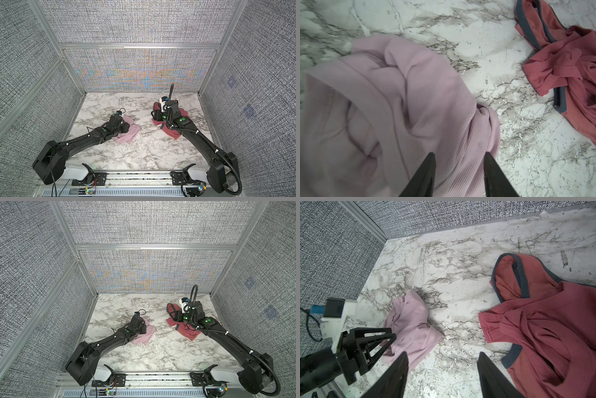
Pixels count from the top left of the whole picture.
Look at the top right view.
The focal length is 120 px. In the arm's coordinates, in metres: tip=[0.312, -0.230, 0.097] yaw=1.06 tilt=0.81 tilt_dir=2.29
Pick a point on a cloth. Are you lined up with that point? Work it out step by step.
Cloth: at (390, 99)
Spot straight below the gripper: (448, 154)
Offset right in the image ≈ -0.057 m
Offset up in the image ≈ 0.049 m
Image right, in the arm's axes = (cos(yaw), sin(yaw)) = (cos(1.06), sin(1.06)) = (0.489, 0.872)
Image up, in the arm's axes = (-sin(yaw), cos(yaw)) = (-0.872, 0.489)
Move = offset right · image right + offset up · image up = -0.057 · (0.489, 0.872) + 0.049 · (-0.872, 0.489) = (-0.071, -0.026) m
New position = tip + move = (0.312, -0.230) + (-0.071, -0.026) = (0.241, -0.256) m
Distance to move = √((-0.071)² + (-0.026)²) = 0.076 m
Lined up (within 0.02 m)? 0.076 ≥ 0.02, so no
